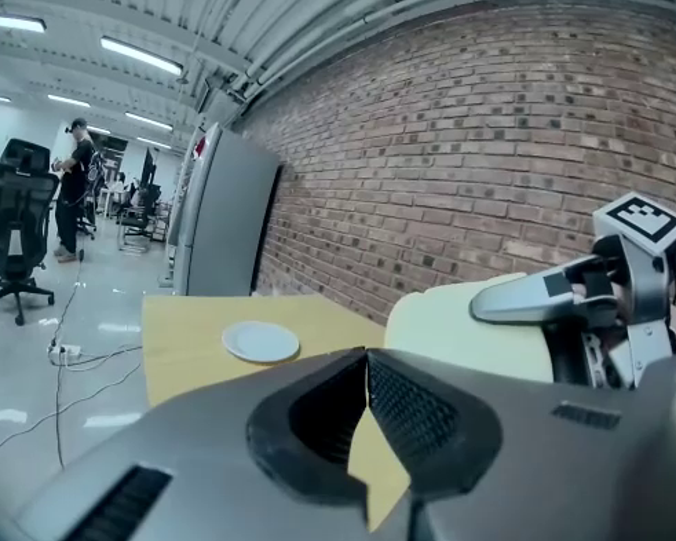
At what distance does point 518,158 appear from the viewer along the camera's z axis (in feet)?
1.625

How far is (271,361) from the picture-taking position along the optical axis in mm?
378

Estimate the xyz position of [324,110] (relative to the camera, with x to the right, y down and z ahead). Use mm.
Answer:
(-134, -1169, 1278)

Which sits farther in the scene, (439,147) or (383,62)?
(383,62)

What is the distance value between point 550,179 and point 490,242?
30.4 cm

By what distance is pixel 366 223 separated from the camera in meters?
0.972

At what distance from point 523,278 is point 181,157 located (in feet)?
19.717

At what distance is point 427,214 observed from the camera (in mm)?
753

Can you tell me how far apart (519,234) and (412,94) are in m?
0.856

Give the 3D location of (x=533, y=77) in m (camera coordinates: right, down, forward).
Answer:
(0.751, -0.746, 0.386)

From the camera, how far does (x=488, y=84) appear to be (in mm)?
523

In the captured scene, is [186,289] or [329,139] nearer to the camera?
[329,139]

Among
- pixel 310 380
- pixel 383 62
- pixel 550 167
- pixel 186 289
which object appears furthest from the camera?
pixel 186 289

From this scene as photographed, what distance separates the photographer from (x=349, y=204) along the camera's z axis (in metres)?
1.057

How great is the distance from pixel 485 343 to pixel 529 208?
26.38 inches

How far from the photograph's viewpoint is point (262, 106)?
2.294 meters

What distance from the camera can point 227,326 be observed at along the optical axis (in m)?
0.468
